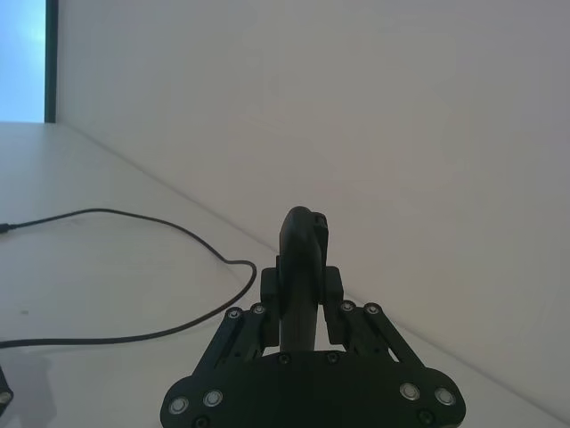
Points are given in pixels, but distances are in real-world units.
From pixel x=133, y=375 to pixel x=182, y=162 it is 0.441m.
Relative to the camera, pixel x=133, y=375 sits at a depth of 0.312m.
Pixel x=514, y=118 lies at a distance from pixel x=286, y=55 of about 0.305m.
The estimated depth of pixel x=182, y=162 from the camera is 0.674m.
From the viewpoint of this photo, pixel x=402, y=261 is 0.478m away.
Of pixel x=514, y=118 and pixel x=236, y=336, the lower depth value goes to pixel x=236, y=336.
